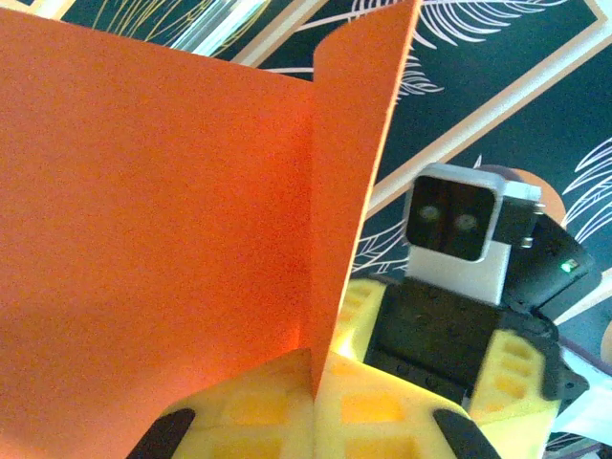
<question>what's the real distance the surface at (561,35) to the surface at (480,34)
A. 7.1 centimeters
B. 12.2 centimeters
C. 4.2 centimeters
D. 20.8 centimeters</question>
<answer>B</answer>
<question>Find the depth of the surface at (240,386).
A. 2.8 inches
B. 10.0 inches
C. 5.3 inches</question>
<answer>A</answer>
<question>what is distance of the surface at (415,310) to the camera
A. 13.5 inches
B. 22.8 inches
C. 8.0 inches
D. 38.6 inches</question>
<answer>C</answer>
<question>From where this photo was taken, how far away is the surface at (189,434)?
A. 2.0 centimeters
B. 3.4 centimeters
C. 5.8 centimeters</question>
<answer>C</answer>
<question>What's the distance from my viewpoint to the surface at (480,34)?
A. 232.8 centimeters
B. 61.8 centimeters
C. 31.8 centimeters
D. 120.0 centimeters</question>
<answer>B</answer>
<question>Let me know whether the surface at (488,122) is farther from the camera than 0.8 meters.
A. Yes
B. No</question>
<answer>B</answer>
